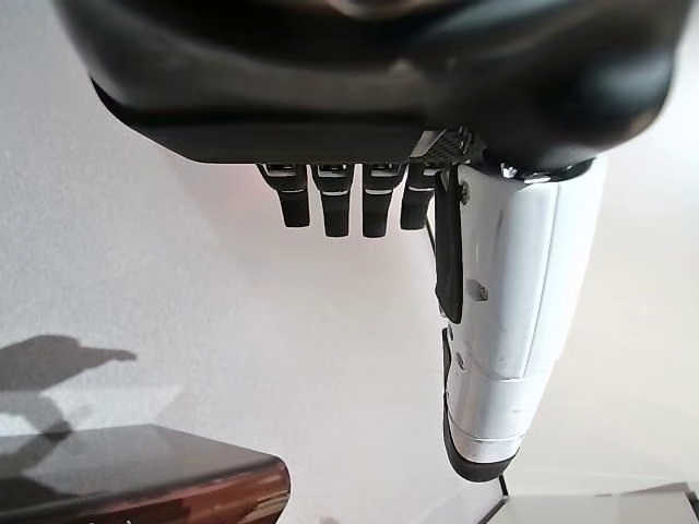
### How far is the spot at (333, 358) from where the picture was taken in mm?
650 mm.

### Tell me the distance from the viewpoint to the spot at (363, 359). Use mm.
711 mm.

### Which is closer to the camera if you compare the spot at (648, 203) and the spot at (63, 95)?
The spot at (63, 95).

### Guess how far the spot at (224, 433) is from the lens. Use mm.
454 mm.

